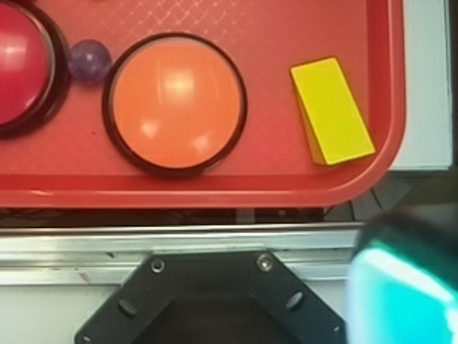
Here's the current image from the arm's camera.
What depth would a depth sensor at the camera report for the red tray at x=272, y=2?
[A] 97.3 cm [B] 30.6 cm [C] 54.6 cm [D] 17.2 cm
B
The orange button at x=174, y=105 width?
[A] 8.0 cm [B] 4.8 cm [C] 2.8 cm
A
